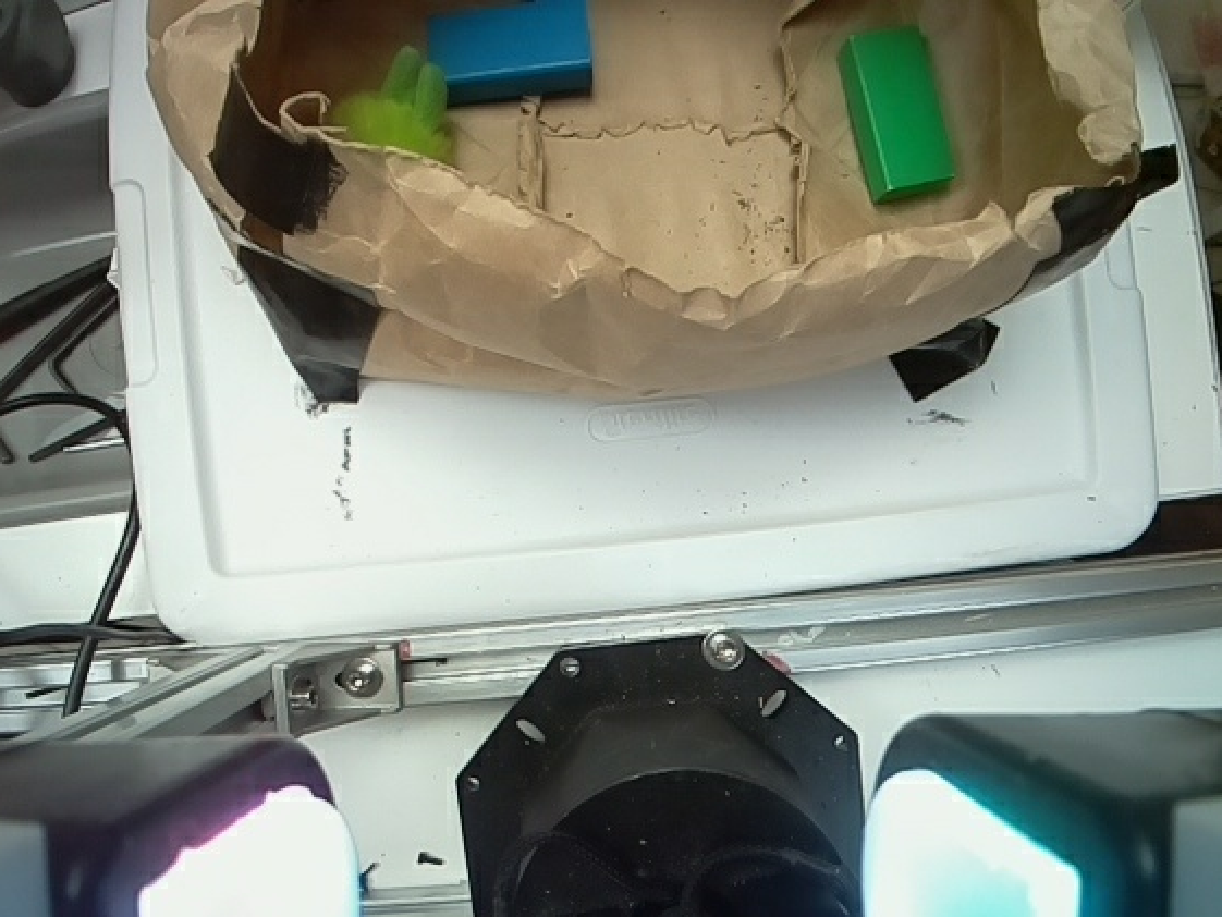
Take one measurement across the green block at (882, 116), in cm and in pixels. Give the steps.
Actual span ≈ 3.6 cm
Opposite edges: (849, 124), (940, 103)
Apparent span = √((940 - 849)² + (124 - 103)²) = 93 px
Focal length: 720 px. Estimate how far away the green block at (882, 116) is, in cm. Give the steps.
Distance from the camera = focal length × actual span / apparent span = 720 × 3.6 / 93 = 27.9 cm
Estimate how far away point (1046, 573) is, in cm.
29.4
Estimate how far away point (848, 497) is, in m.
0.29
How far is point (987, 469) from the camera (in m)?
0.29
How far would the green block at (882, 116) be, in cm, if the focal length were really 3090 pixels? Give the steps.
Distance from the camera = focal length × actual span / apparent span = 3090 × 3.6 / 93 = 119.6 cm
